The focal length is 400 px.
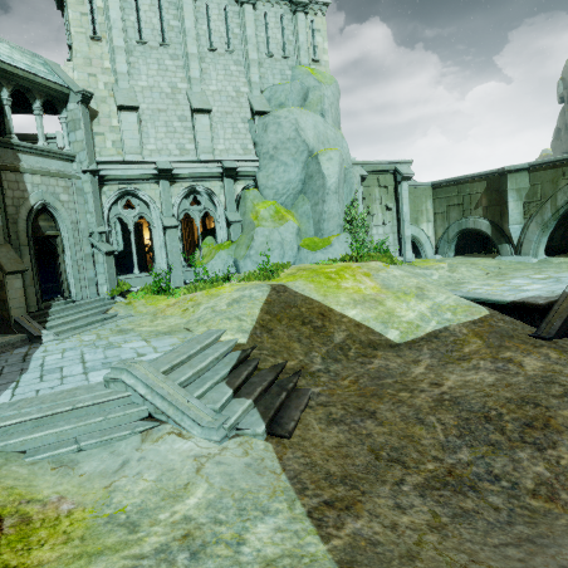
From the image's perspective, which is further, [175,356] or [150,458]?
[175,356]

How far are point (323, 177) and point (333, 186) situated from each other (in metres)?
0.63

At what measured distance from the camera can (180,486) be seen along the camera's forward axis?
568cm

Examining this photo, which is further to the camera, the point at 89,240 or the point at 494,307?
the point at 89,240

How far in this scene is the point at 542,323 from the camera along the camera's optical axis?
12075mm

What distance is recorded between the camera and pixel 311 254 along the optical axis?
62.6ft

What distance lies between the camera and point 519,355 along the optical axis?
34.5 ft

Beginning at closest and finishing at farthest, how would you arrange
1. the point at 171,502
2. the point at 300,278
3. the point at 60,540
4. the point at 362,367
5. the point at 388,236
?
the point at 60,540
the point at 171,502
the point at 362,367
the point at 300,278
the point at 388,236

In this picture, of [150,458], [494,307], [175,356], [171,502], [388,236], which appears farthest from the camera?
[388,236]

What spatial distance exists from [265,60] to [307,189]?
287 inches

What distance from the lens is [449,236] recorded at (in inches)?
1022

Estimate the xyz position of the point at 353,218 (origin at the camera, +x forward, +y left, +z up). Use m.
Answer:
(20.35, -3.37, 3.31)

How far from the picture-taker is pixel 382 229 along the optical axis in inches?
965

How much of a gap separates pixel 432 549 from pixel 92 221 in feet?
52.6

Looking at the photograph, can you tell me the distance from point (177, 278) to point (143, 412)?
11648 mm

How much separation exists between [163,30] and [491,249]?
2265 cm

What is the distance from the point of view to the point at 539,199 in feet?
70.1

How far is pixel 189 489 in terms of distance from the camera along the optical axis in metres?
5.63

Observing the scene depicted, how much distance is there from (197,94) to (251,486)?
58.9 feet

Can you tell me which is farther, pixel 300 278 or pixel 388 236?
pixel 388 236

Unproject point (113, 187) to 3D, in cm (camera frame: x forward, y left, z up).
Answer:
(1709, 760, 429)

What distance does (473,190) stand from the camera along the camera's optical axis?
24310 mm

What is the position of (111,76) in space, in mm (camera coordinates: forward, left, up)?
(16950, 7701, 9263)
